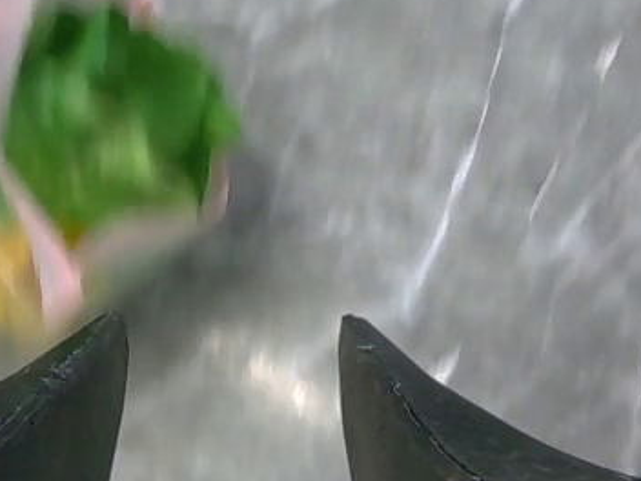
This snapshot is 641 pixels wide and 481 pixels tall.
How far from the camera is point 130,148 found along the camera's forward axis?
0.868ft

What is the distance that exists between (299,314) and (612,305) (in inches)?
5.94

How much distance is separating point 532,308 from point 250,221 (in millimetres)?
148

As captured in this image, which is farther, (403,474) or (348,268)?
(348,268)

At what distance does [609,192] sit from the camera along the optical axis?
14.75 inches

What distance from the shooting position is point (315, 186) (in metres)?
0.39

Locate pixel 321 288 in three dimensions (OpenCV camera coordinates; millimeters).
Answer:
(0, 25, 366)

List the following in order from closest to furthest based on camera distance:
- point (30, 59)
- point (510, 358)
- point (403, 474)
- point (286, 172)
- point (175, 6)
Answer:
point (403, 474) < point (30, 59) < point (510, 358) < point (286, 172) < point (175, 6)

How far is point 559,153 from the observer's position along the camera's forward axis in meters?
0.38

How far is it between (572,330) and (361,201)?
0.396ft

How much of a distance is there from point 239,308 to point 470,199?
0.13m

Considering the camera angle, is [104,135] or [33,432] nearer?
[33,432]

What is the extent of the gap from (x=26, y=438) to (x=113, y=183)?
0.623 ft

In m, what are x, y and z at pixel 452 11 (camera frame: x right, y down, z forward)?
(0.074, -0.130, 0.415)

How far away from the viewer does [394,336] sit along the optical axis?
357mm

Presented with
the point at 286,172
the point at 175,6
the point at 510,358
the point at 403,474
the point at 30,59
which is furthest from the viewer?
the point at 175,6

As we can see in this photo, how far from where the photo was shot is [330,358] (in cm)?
35.5

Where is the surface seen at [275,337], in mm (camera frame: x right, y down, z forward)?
(-23, 49, 359)

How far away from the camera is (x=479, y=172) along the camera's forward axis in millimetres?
382

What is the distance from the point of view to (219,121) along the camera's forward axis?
29.2 centimetres

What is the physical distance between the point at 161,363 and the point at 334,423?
0.301 ft

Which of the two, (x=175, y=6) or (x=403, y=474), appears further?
(x=175, y=6)

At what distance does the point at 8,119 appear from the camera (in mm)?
254
